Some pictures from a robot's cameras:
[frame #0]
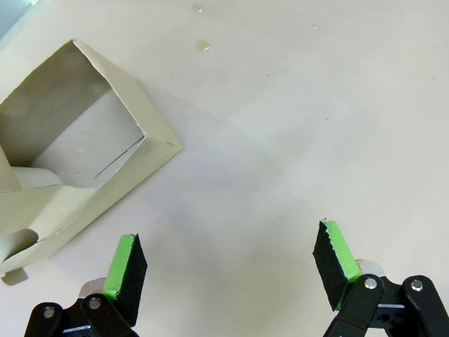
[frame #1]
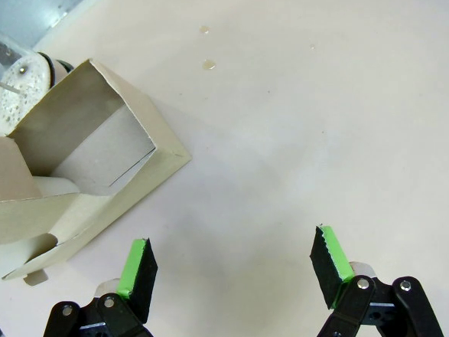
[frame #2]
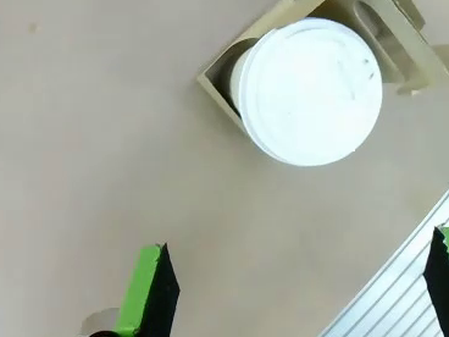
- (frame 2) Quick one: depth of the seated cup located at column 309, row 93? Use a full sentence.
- Seen from the camera, the seated cup located at column 309, row 93 lies at a depth of 0.249 meters.
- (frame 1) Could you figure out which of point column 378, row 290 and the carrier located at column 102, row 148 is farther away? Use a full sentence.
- Of point column 378, row 290 and the carrier located at column 102, row 148, the one with the larger depth is the carrier located at column 102, row 148.
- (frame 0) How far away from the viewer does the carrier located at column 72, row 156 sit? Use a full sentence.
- From the lens, the carrier located at column 72, row 156 is about 0.257 meters away.
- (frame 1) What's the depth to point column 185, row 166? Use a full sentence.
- Point column 185, row 166 appears at a camera distance of 0.248 meters.
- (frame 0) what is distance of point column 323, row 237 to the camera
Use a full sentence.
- The picture puts point column 323, row 237 at a depth of 0.127 meters.
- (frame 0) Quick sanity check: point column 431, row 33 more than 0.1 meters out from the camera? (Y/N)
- Y
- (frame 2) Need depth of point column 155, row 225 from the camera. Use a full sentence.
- The estimated depth of point column 155, row 225 from the camera is 0.434 meters.
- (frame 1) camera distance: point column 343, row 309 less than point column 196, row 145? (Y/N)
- Y
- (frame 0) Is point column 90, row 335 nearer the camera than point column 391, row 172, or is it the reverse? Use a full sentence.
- Point column 90, row 335 and point column 391, row 172 differ in depth, and the closer of them is point column 90, row 335.
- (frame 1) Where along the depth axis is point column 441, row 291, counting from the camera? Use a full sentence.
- Point column 441, row 291 has a depth from the camera of 0.209 meters.
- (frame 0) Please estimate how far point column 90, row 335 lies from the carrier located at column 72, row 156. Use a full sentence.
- The segment joining point column 90, row 335 and the carrier located at column 72, row 156 has a length of 0.209 meters.
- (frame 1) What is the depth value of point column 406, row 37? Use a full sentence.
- The depth at point column 406, row 37 is 0.232 meters.
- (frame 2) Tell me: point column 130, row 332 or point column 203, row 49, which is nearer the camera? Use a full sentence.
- Of point column 203, row 49 and point column 130, row 332, the one nearer the lens is point column 130, row 332.
